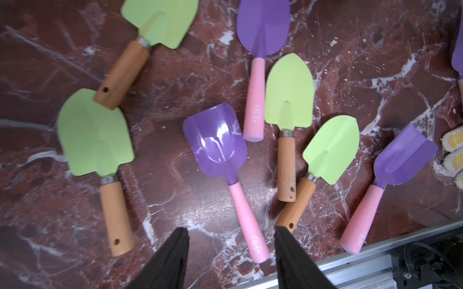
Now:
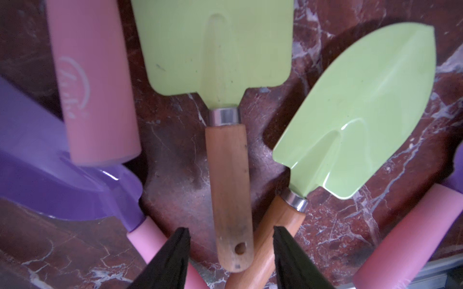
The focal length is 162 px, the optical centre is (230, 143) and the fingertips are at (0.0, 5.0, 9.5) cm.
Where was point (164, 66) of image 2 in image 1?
[269, 113]
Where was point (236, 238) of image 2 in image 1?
[291, 183]
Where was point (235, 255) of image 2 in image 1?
[290, 191]
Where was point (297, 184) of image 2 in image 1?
[311, 171]
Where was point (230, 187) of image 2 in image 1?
[289, 160]
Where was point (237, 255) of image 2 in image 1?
[291, 191]
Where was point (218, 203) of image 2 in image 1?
[284, 166]
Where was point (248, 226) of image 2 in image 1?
[294, 181]
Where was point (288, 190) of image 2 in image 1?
[307, 174]
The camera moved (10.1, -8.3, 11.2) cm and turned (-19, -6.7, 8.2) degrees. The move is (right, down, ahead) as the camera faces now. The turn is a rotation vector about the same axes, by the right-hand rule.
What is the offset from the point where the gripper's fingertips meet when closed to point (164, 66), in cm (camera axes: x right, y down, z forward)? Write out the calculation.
In image 1: (269, 113)
Lens distortion: small
With the camera's turn undone = (269, 113) rotated by (19, 6.7, -8.2) degrees = (287, 41)
Disparity in x = 287 - 164 = 123 px
Pixels from centre = 287 - 230 = 57 px
Depth = (focal length · move right - pixels from centre · move ahead) / disparity = (162 · 10.1 - 57 · 11.2) / 123 = (1636.2 - 638.4) / 123 = 997.8 / 123 = 8.1 cm
Right of the camera ≈ -3.3 cm
Down from the camera ≈ -3.6 cm
From the fingertips = (right, down, depth) - fingertips = (-3.3, -3.6, 8.1) - (0.0, 5.0, 9.5) = (-3.3, -8.6, -1.4) cm
If I closed now, would that point be between the fingertips? no
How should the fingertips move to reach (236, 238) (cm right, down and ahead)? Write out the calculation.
In image 1: (291, 183)
Lens distortion: small
With the camera's turn undone = (291, 183) rotated by (19, 6.7, -8.2) degrees = (314, 118)
Disparity in y = 118 - 238 = -120 px
Pixels from centre = 118 - 143 = -25 px
Depth = (focal length · move down - pixels from centre · move ahead) / disparity = (162 · (-8.3) - (-25) · 11.2) / (-120) = (-1344.6 - (-280)) / (-120) = -1064.6 / (-120) = 8.9 cm
Right of the camera ≈ 0.3 cm
Down from the camera ≈ 4.8 cm
From the fingertips = (right, down, depth) - fingertips = (0.3, 4.8, 8.9) - (0.0, 5.0, 9.5) = (0.3, -0.2, -0.6) cm
If I closed now, would that point be between the fingertips? yes
